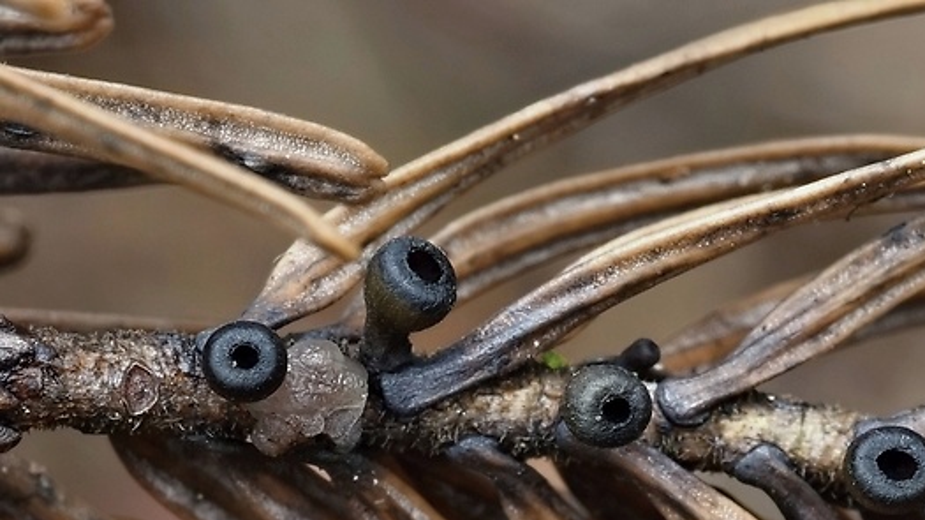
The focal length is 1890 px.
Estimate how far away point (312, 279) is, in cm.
5.2
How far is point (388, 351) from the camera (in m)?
0.051
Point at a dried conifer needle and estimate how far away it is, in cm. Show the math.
Position in the image: (233, 136)
Edges: (11, 69), (384, 171)
Size in the image = √((384 − 11)² + (171 − 69)²) = 387 px
Physical size ≈ 1.0 cm
Distance = focal length × physical size / size in the image = 1890 × 1.0 / 387 = 4.9 cm
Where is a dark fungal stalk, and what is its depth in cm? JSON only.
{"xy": [404, 298], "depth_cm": 4.8}
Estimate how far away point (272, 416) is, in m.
0.051
